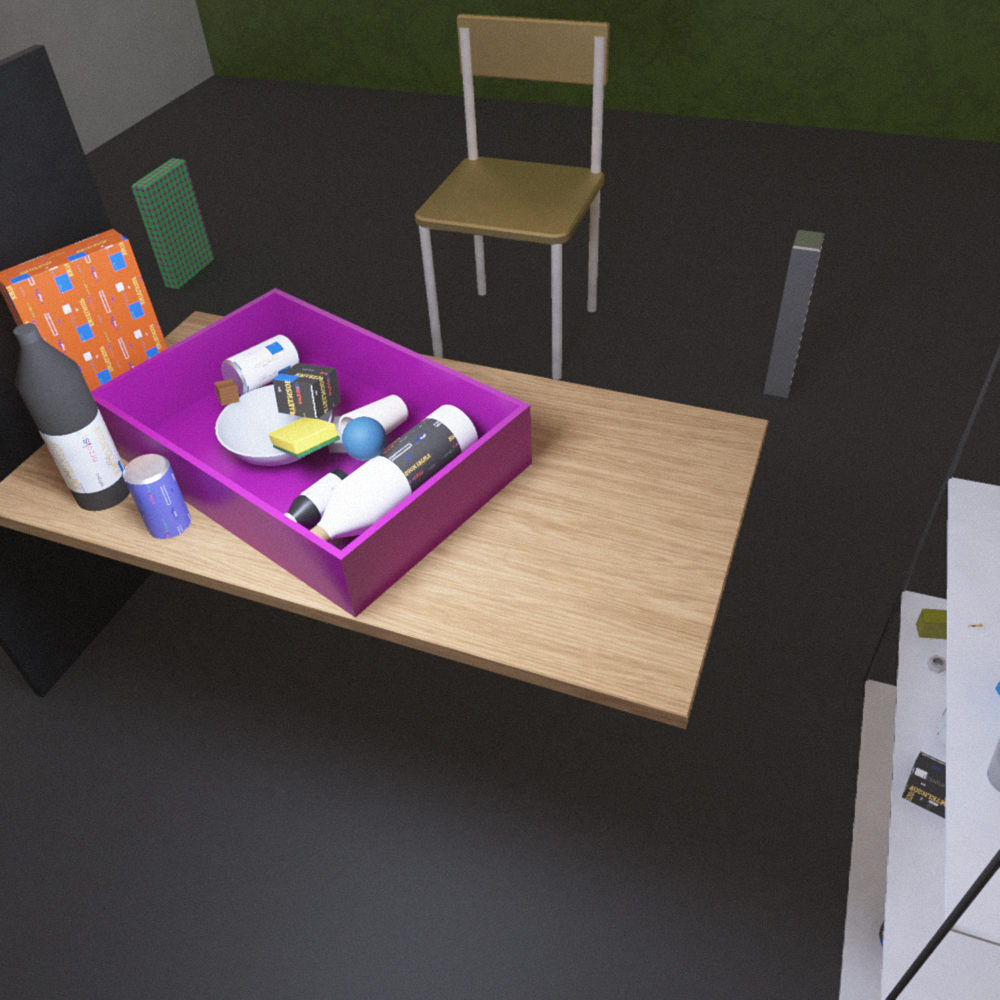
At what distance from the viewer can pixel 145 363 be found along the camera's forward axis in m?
1.498

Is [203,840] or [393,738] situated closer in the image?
[203,840]

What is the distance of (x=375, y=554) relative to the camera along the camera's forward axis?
1.211 metres

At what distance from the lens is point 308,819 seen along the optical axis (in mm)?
1670

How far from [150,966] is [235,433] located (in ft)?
2.966

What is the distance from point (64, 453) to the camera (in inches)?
52.50

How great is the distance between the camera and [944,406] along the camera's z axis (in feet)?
8.058

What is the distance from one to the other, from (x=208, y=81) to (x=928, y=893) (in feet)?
15.820

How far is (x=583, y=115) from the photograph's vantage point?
406.7 cm

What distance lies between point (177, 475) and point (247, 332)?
0.375 metres

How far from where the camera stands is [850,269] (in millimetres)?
2997

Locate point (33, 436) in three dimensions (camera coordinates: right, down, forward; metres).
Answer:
(-0.897, -0.122, 1.716)

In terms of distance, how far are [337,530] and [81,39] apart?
363.0 centimetres

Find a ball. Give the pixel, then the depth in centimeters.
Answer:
(364,438), 131.1 centimeters

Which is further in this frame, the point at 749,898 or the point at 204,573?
the point at 749,898

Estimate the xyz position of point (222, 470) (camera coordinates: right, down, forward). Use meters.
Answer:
(-0.457, -0.049, 1.470)

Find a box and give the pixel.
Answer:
(88, 305)

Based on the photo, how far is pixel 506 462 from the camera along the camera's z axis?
1386 millimetres

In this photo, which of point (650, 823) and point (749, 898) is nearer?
point (749, 898)
